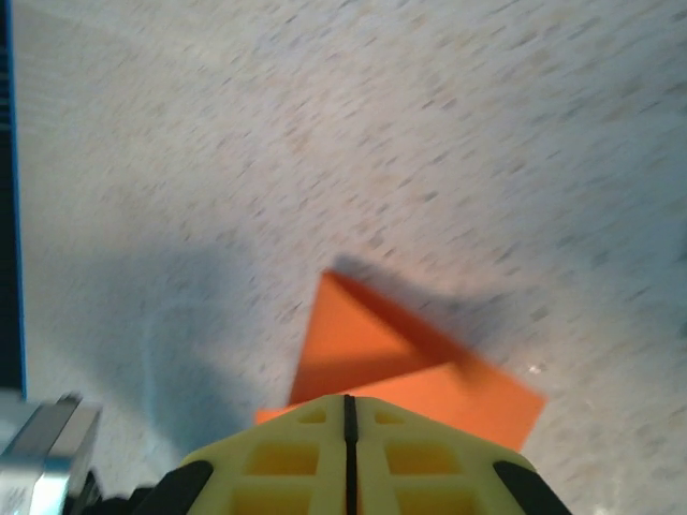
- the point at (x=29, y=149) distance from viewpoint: 52.6 cm
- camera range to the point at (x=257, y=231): 21.4 cm
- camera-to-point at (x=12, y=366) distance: 59.0 cm
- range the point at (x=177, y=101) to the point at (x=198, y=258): 10.1 cm
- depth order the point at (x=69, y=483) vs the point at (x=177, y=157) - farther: the point at (x=177, y=157)
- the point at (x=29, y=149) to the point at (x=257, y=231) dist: 48.9 cm
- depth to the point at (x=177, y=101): 26.5 cm
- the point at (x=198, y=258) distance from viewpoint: 25.5 cm
